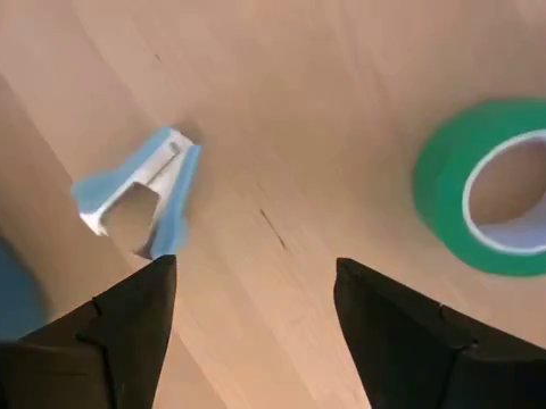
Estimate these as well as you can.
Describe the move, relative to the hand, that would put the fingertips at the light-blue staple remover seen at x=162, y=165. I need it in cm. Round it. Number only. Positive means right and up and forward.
[-3, +2, +4]
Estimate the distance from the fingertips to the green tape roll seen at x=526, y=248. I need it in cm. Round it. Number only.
10
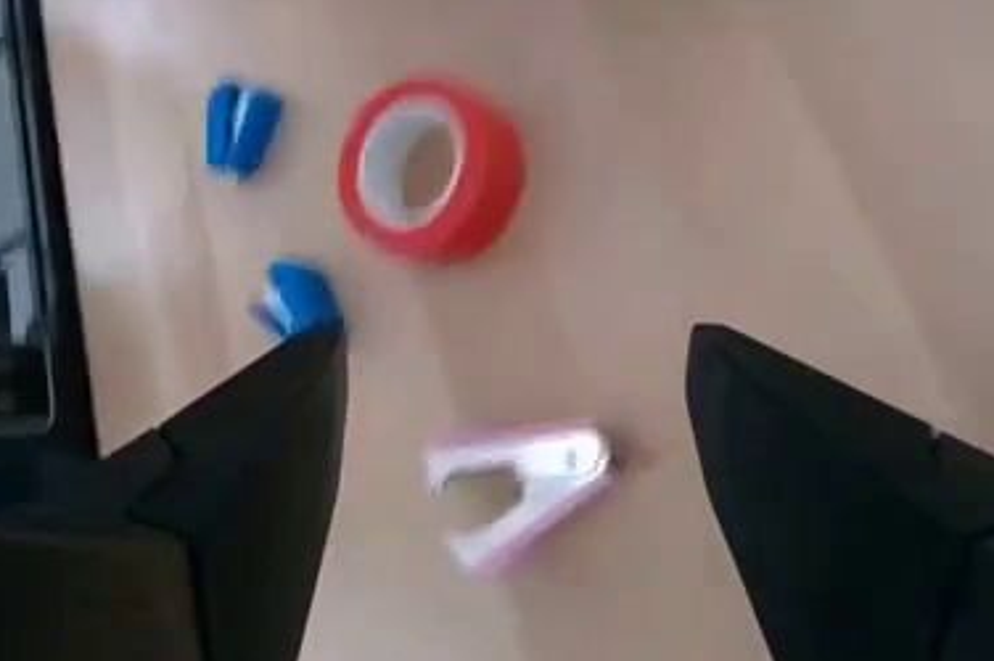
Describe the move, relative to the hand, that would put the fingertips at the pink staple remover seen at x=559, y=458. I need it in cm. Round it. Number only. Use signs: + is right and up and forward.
[+2, -10, +12]
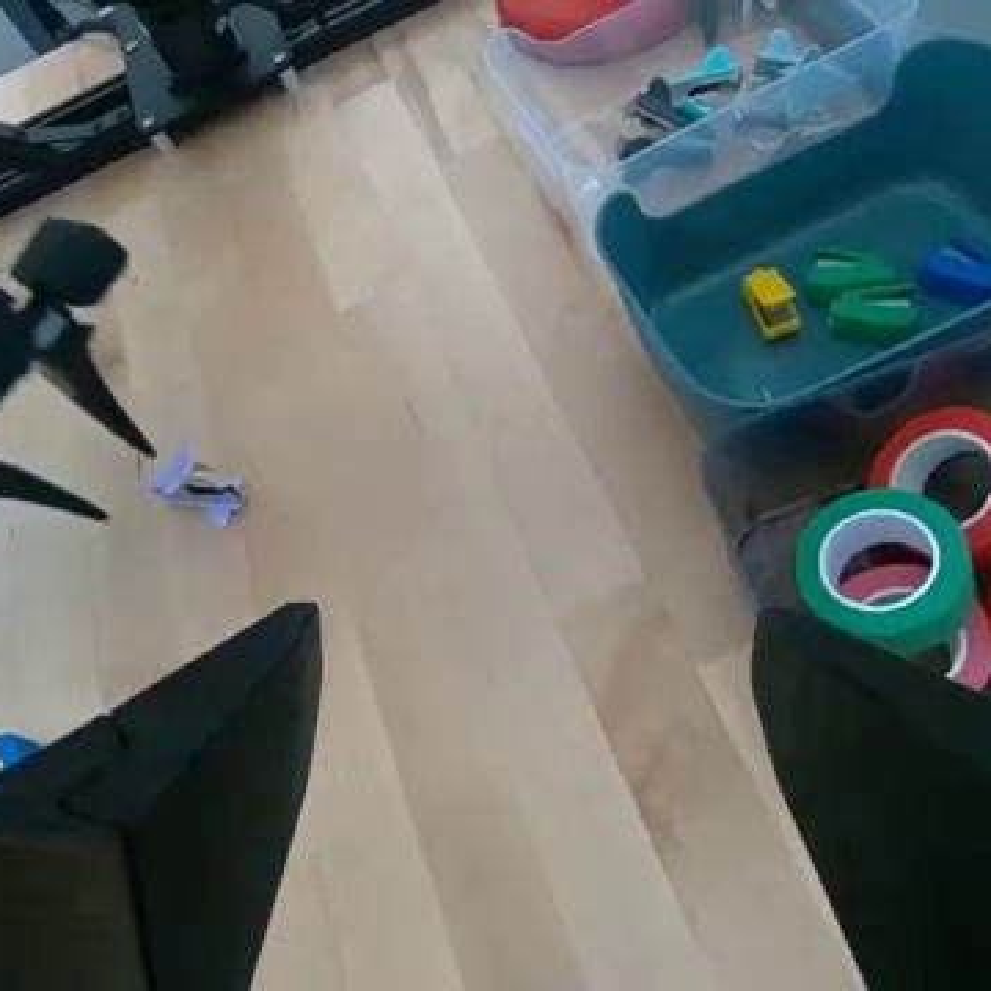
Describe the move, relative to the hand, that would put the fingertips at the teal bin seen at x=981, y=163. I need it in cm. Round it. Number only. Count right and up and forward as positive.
[+24, +5, +37]
